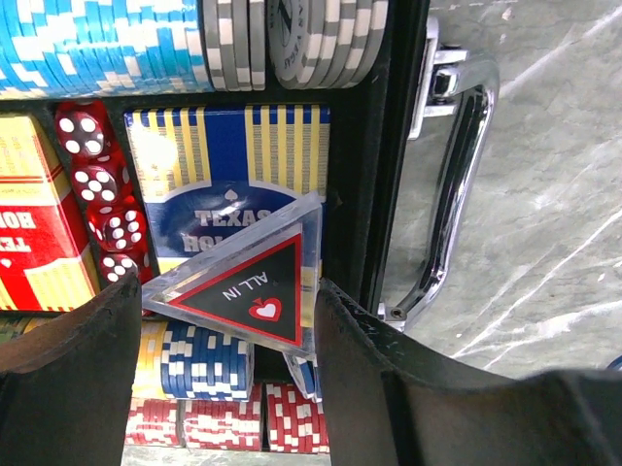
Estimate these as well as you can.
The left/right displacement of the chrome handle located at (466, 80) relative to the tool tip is 7 cm to the right.
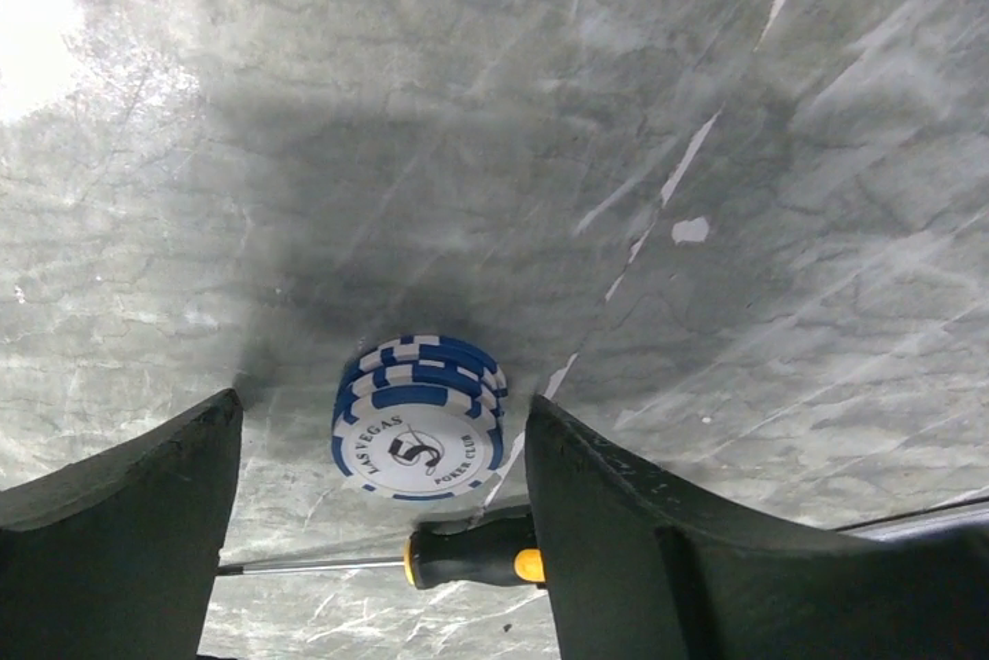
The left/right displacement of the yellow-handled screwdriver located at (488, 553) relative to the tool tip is 3 cm to the right.
